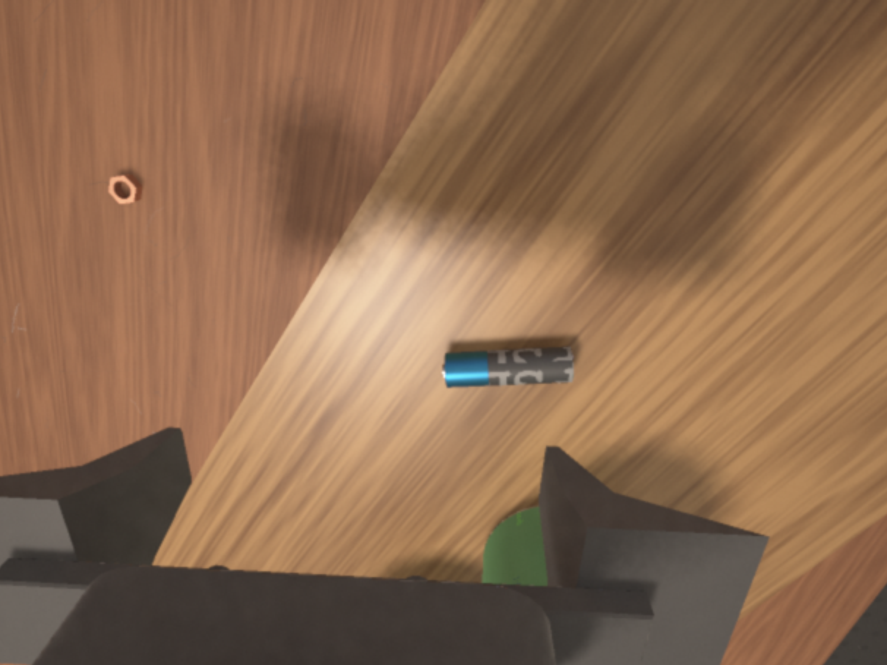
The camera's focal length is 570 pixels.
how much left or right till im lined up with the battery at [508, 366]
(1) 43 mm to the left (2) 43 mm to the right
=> (2) 43 mm to the right
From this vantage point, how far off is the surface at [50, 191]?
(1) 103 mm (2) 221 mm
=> (2) 221 mm
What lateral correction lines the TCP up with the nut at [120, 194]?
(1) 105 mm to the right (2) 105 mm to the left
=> (2) 105 mm to the left
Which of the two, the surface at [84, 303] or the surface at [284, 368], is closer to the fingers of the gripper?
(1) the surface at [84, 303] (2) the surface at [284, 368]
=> (2) the surface at [284, 368]
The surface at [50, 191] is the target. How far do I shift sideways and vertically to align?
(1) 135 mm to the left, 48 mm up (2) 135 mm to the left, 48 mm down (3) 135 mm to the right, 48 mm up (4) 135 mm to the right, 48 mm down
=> (1) 135 mm to the left, 48 mm up
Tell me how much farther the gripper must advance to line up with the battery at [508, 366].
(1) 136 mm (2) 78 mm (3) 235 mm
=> (2) 78 mm
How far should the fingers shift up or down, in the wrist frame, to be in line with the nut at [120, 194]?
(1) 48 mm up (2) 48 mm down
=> (1) 48 mm up
